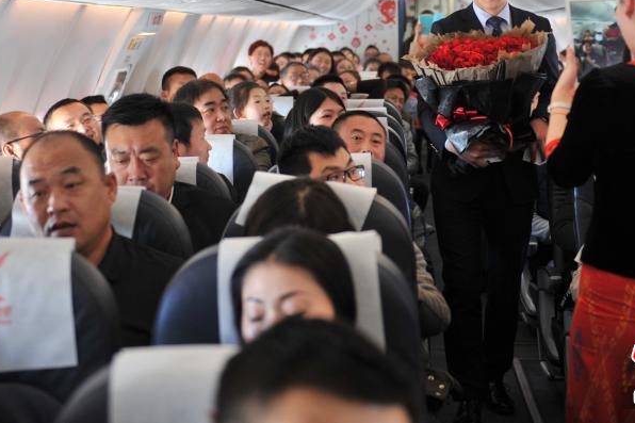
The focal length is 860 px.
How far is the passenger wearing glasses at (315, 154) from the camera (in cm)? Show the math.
Edges: (279, 157), (363, 170)
Actual span ≈ 34.7 cm
Span in pixels = √((363 − 279)² + (170 − 157)²) = 85 px
Depth = focal length × actual span / span in pixels = 860 × 34.7 / 85 = 351.1 cm
